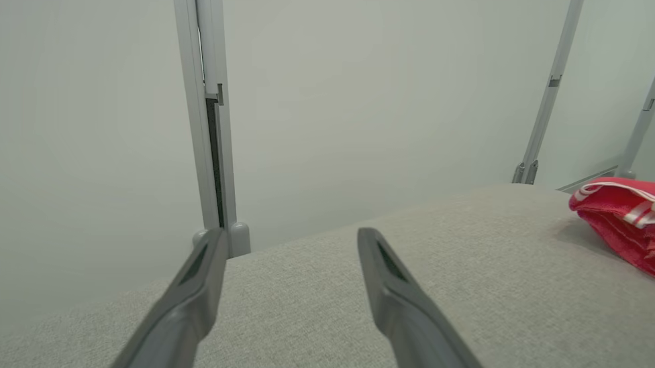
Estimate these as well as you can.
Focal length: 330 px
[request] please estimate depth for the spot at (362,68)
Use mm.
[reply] 698 millimeters
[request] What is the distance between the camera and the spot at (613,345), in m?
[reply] 0.238 meters
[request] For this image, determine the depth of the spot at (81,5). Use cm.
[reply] 41.9 centimeters
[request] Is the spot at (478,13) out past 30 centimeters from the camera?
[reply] yep
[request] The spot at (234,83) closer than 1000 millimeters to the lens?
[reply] yep
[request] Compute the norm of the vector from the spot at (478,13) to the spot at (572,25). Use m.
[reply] 0.409 meters
